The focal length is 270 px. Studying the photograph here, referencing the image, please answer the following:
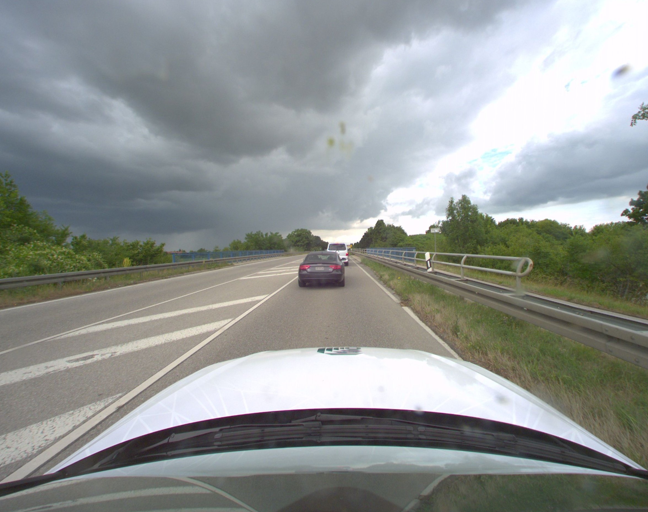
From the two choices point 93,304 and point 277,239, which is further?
point 277,239

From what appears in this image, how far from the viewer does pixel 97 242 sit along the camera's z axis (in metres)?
15.8

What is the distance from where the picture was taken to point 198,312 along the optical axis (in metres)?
6.76

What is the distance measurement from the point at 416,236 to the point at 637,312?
51.0m

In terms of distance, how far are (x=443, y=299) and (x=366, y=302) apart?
2.03 m

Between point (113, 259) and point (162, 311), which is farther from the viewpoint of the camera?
point (113, 259)

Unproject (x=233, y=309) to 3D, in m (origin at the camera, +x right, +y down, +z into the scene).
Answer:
(-2.29, 1.33, 6.95)

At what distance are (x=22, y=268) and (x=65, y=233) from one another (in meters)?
5.18

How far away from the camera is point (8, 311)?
7.37 meters

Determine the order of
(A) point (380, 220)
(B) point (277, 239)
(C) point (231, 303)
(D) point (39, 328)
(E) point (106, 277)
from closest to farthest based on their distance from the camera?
(D) point (39, 328) < (C) point (231, 303) < (E) point (106, 277) < (B) point (277, 239) < (A) point (380, 220)

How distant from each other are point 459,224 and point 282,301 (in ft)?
46.9

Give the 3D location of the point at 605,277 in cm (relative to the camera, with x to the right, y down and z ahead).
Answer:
(853, 65, 774)

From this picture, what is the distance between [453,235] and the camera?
17337 millimetres

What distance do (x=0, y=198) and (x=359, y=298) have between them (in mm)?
17539

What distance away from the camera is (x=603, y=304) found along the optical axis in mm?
5825

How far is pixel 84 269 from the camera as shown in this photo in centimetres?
1231

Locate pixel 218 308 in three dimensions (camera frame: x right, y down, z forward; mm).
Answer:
(-2708, 1326, 7105)

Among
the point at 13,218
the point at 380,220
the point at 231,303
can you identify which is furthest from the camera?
the point at 380,220

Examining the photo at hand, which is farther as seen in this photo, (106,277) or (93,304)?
(106,277)

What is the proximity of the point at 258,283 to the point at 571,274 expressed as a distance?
11.5 m

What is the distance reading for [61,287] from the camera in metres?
10.0

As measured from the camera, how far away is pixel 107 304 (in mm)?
7969

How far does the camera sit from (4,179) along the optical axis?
13.6 metres
